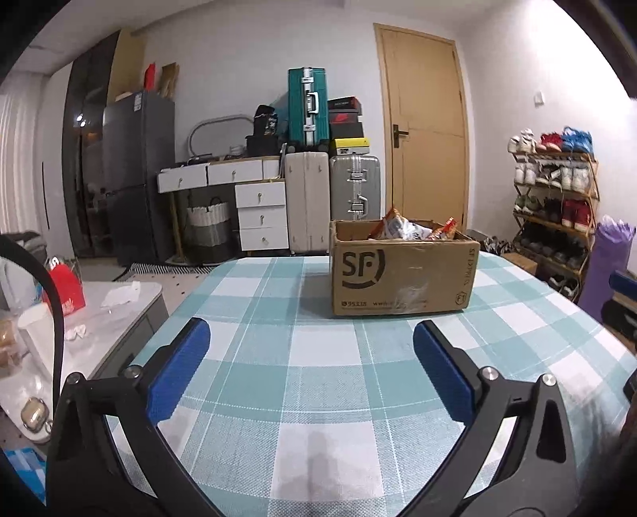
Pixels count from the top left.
<question>i need the depth for pixel 212,231
In centimetres, please. Tell me briefly.</question>
<answer>207 centimetres.</answer>
<question>Figure out whether pixel 206,406 or pixel 415,88 is nearer the camera. Tell me briefly.</question>
<answer>Should be pixel 206,406.</answer>
<question>distance camera pixel 354,420
In centimetres, please. Tell me briefly.</question>
<answer>Pixel 354,420 sits about 19 centimetres away.</answer>
<question>the depth at pixel 253,307? In centimetres, please. Tell me briefly.</question>
<answer>Estimated at 40 centimetres.</answer>
<question>What's the depth to pixel 154,250? In centimetres, please. Tell me briefly.</question>
<answer>Maybe 207 centimetres.</answer>
<question>Pixel 154,250 and pixel 354,420: distance? In centimetres, please. Tell me briefly.</question>
<answer>I'd say 246 centimetres.</answer>
<question>I'm checking: pixel 108,257 further than 500 centimetres from the camera?</question>
<answer>No</answer>
